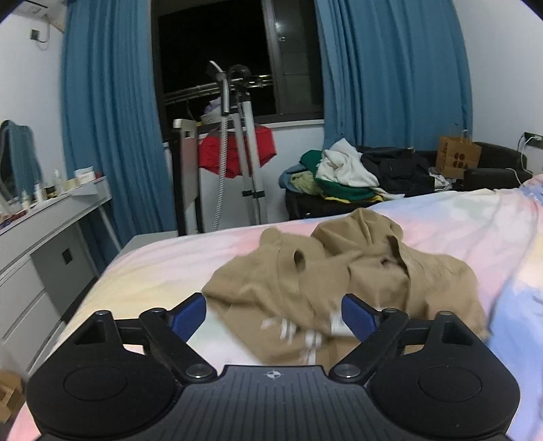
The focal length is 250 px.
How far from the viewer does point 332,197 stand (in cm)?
120.8

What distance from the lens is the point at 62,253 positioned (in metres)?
1.349

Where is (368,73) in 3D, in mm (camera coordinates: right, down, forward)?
(651, -1090, 1331)

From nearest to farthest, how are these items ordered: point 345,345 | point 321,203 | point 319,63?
1. point 345,345
2. point 321,203
3. point 319,63

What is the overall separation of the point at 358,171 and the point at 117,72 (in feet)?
6.043

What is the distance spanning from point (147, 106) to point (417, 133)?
1.952 metres

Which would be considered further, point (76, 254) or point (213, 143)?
point (76, 254)

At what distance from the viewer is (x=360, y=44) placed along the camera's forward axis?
1231 millimetres

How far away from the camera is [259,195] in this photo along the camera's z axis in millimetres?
1115

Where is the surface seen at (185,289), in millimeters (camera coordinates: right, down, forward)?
(-127, 78, 352)

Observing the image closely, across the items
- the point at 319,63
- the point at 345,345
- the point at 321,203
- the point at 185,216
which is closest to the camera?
the point at 345,345

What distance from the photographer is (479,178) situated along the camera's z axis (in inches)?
35.38

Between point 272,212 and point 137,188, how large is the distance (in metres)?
1.027

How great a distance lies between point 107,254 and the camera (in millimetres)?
1740

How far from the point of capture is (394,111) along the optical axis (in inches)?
57.25

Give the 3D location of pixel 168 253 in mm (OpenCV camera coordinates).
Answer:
(-195, 32, 449)

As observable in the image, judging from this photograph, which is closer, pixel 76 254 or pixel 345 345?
pixel 345 345

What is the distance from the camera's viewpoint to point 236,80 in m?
0.899

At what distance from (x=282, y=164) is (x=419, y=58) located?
1.368 meters

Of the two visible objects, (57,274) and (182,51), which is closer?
(57,274)

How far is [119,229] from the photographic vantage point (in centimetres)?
175.9

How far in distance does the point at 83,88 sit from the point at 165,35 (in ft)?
2.602

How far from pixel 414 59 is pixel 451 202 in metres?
1.534
